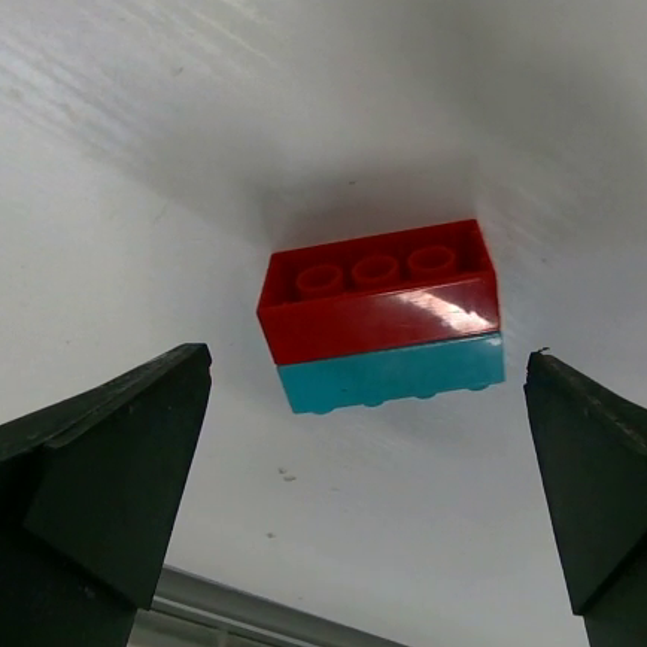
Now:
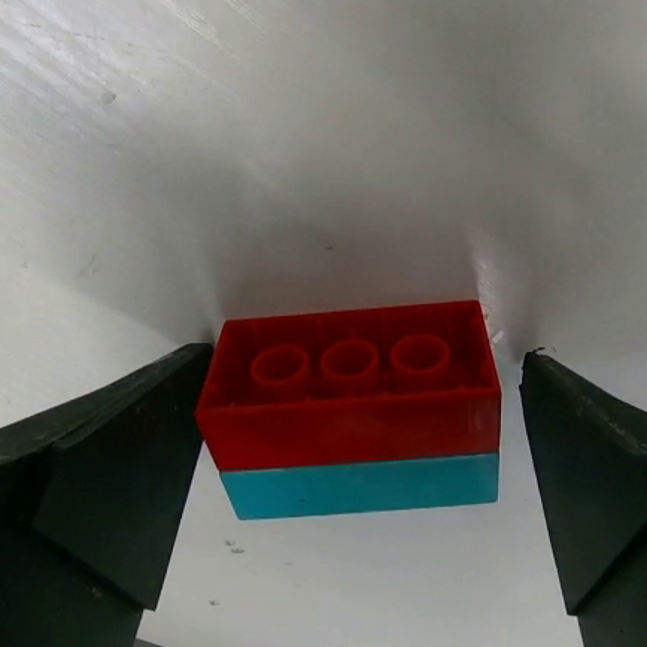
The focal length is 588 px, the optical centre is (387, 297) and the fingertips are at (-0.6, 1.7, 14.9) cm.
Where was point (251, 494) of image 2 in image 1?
[303, 386]
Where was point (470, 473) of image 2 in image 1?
[480, 353]
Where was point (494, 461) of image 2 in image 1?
[498, 340]
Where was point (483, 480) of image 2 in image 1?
[492, 360]
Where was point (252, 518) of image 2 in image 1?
[305, 411]
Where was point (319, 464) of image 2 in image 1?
[355, 350]
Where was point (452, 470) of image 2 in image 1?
[465, 351]
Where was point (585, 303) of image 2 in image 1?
[564, 214]
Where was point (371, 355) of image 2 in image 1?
[392, 264]
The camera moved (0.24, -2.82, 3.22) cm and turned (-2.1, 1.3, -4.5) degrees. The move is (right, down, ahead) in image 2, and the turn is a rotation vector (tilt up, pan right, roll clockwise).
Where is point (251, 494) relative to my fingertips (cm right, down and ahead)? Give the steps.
In image 1: (303, 386)
Lens distortion: small
Without the rotation = (303, 386) rotated by (2.1, -1.3, 4.5) degrees = (284, 357)
Disparity in y = 357 − 494 = -137 px
Pixels from centre = 357 − 297 = 60 px
Depth = (focal length × move down − pixels from centre × move ahead) / disparity = (588 × (-2.82) − 60 × 3.22) / (-137) = (-1658.16 − 193.2) / (-137) = -1851.36 / (-137) = 13.5 cm
Right of the camera = (x − centre x) × depth / focal length = (251 − 387) × 13.5 / 588 = -3.1 cm
Down from the camera = (y − centre y) × depth / focal length = (494 − 297) × 13.5 / 588 = 4.5 cm
From the fingertips = (right, down, depth) − fingertips = (-3.1, 4.5, 13.5) − (-0.6, 1.7, 14.9) = (-2.5, 2.8, -1.4) cm
Between the fingers? maybe
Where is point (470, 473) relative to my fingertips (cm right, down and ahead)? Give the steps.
In image 1: (480, 353)
Lens distortion: small
Without the rotation = (480, 353) rotated by (2.1, -1.3, 4.5) degrees = (462, 338)
Disparity in y = 338 − 473 = -135 px
Pixels from centre = 338 − 297 = 41 px
Depth = (focal length × move down − pixels from centre × move ahead) / disparity = (588 × (-2.82) − 41 × 3.22) / (-135) = (-1658.16 − 132.02) / (-135) = -1790.18 / (-135) = 13.3 cm
Right of the camera = (x − centre x) × depth / focal length = (470 − 387) × 13.3 / 588 = 1.9 cm
Down from the camera = (y − centre y) × depth / focal length = (473 − 297) × 13.3 / 588 = 4.0 cm
From the fingertips = (right, down, depth) − fingertips = (1.9, 4.0, 13.3) − (-0.6, 1.7, 14.9) = (2.5, 2.3, -1.6) cm
Between the fingers? maybe
